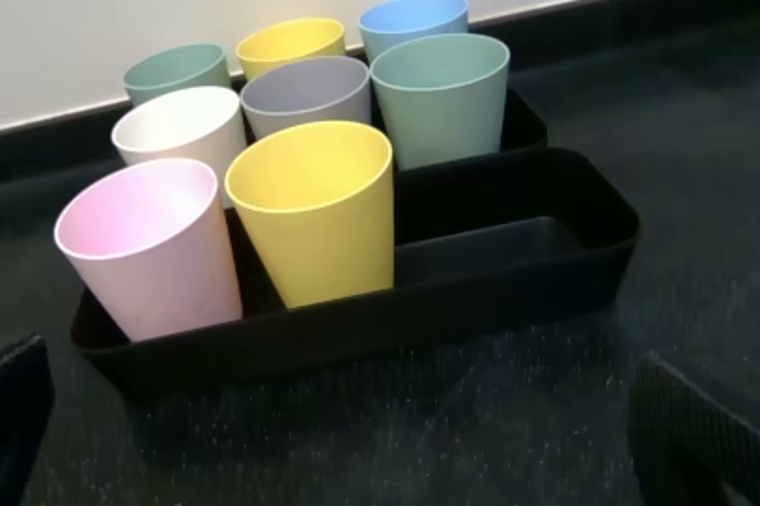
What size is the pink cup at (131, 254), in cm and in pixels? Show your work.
Real span: about 6.6 cm
Opposite edges: (74, 267), (227, 233)
Span in the image = sqrt((227 - 74)^2 + (267 - 233)^2) = 157 px
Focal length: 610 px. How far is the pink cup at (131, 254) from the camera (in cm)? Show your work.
Distance from the camera = focal length * real span / span in the image = 610 * 6.6 / 157 = 25.6 cm
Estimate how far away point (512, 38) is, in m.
0.503
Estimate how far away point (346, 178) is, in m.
0.303
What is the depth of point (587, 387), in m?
0.250
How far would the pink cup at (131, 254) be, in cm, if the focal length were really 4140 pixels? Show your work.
Distance from the camera = focal length * real span / span in the image = 4140 * 6.6 / 157 = 174.0 cm
